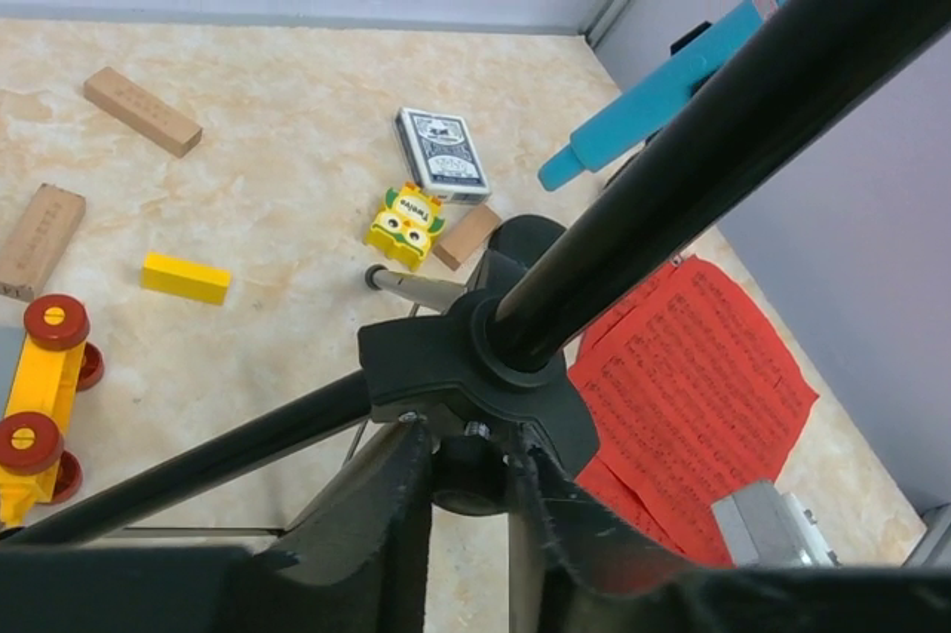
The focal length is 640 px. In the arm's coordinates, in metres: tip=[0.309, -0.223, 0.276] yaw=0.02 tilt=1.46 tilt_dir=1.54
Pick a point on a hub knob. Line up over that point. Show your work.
Hub knob: pixel (471, 472)
Spot straight below the gripper: (471, 439)
Gap right in the picture ≈ 0.000 m
Gap up in the picture ≈ -0.007 m
Picture right, in the arm's axes = (cos(yaw), sin(yaw)) = (cos(0.02), sin(0.02)) = (1.000, 0.020)
Picture up, in the arm's axes = (-sin(yaw), cos(yaw)) = (-0.020, 1.000)
Move = gap right × picture right + gap up × picture up = 0.000 × (1.000, 0.020) + (-0.007) × (-0.020, 1.000) = (0.000, -0.007) m
Target = tip + move = (0.309, -0.223) + (0.000, -0.007) = (0.309, -0.230) m
Distance to move = √(0.000² + (-0.007)²) = 0.007 m
Lined up before the move (within 0.02 m)? 0.007 < 0.02, so yes
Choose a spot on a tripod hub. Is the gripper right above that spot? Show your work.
Tripod hub: pixel (456, 349)
Spot straight below the gripper: (471, 439)
Gap right in the picture ≈ -0.004 m
Gap up in the picture ≈ 0.025 m
Picture right, in the arm's axes = (cos(yaw), sin(yaw)) = (cos(0.02), sin(0.02)) = (1.000, 0.020)
Picture up, in the arm's axes = (-sin(yaw), cos(yaw)) = (-0.020, 1.000)
Move = gap right × picture right + gap up × picture up = -0.004 × (1.000, 0.020) + 0.025 × (-0.020, 1.000) = (-0.005, 0.025) m
Target = tip + move = (0.309, -0.223) + (-0.005, 0.025) = (0.304, -0.198) m
Distance to move = √((-0.005)² + 0.025²) = 0.025 m
Lined up (within 0.02 m)? 0.025 ≥ 0.02, so no
